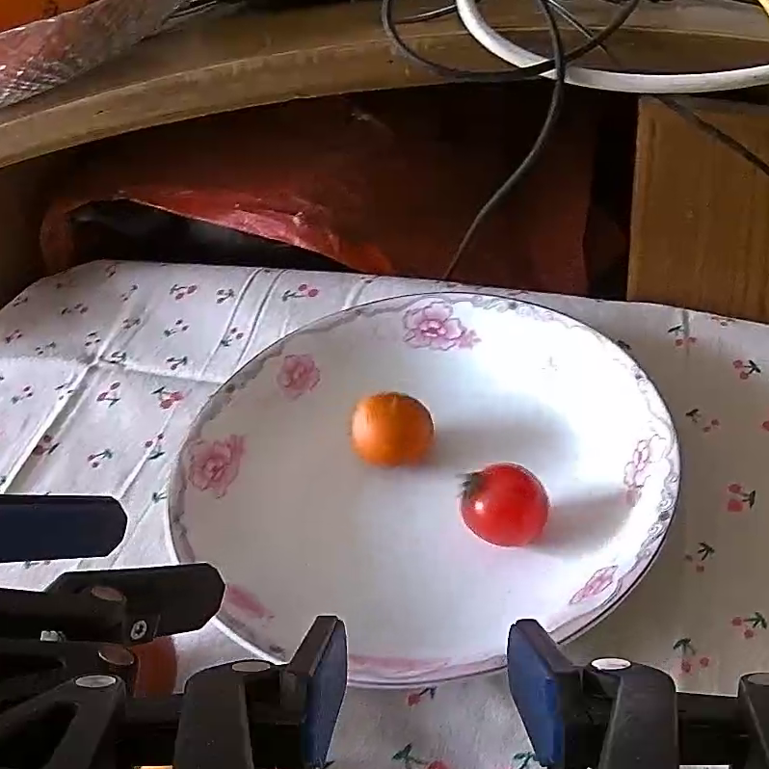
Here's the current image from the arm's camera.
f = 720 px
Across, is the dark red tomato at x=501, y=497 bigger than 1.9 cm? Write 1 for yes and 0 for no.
1

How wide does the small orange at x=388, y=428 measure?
Measured across, the small orange at x=388, y=428 comes to 3.2 cm.

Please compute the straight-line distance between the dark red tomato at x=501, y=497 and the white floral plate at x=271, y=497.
Going straight from the dark red tomato at x=501, y=497 to the white floral plate at x=271, y=497 covers 9.3 cm.

